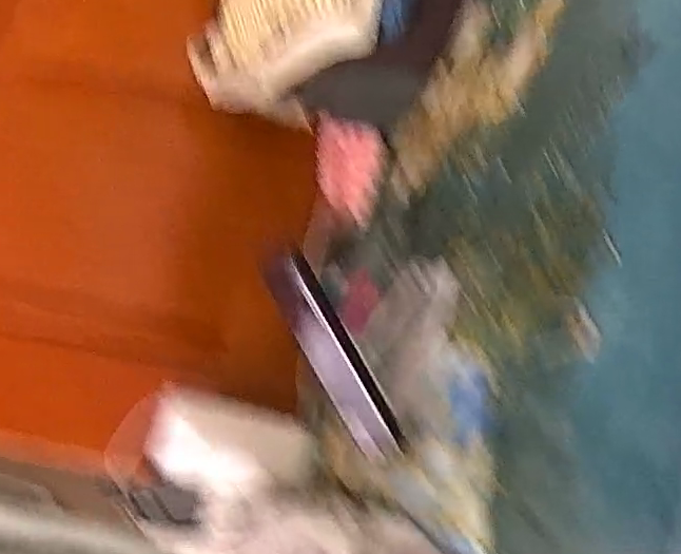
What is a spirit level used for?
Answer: A spirit level is used to check whether a surface is perfectly horizontal or vertical.
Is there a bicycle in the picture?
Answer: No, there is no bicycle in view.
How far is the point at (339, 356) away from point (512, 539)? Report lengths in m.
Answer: 0.192
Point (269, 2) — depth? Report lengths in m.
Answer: 0.764
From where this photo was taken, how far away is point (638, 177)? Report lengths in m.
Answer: 0.365
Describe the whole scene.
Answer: This is a very blurry, tilted view of a cluttered group of objects. A large orange surface fills the left side and a plain teal area runs down the right. Between them are pink, white, blue and yellowish shapes, many too smeared to identify.
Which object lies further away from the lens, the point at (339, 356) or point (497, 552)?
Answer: point at (339, 356)
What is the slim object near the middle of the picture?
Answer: It is a slim, flat purple and black object that looks like a phone seen from its edge.
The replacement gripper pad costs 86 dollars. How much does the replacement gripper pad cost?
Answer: 86 dollars
